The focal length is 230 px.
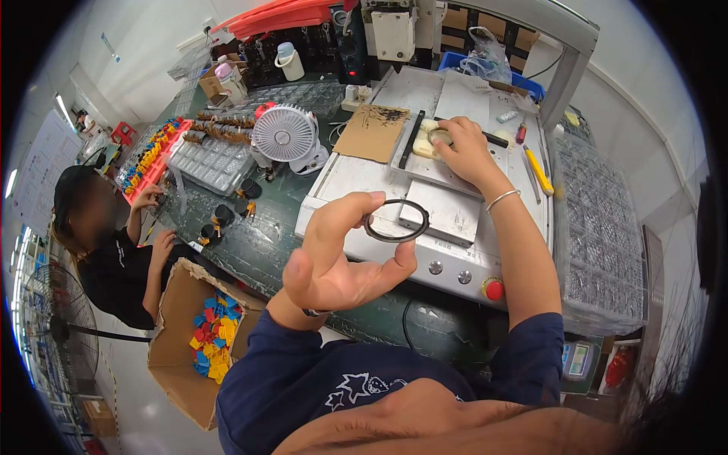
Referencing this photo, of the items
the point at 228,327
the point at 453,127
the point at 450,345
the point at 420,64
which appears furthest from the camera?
the point at 420,64

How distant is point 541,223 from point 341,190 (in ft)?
1.24

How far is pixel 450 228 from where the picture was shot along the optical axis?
329mm

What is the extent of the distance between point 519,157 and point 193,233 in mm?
890

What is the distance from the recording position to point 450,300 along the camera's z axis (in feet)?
1.47

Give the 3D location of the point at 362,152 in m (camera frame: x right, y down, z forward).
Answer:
(0.009, -0.160, 0.423)

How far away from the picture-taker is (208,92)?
2.726 ft

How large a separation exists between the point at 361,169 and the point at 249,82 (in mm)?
927

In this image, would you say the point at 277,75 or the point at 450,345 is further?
the point at 277,75

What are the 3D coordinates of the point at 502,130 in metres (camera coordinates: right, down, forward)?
(0.329, -0.240, 0.417)

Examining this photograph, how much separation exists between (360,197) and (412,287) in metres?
0.36

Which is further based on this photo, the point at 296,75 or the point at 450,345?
the point at 296,75

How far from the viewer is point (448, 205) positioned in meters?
0.34

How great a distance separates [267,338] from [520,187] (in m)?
0.51

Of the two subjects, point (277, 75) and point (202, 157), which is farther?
point (277, 75)

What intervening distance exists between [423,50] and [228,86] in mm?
764

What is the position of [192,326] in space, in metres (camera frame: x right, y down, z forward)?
(-0.544, 0.296, 0.581)

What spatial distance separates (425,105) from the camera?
0.47m

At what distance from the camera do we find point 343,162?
1.389ft

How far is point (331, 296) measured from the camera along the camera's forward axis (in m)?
0.14

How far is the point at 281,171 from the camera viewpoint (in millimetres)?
608

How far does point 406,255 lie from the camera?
18.1 cm

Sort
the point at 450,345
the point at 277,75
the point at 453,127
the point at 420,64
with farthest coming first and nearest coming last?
1. the point at 277,75
2. the point at 420,64
3. the point at 450,345
4. the point at 453,127
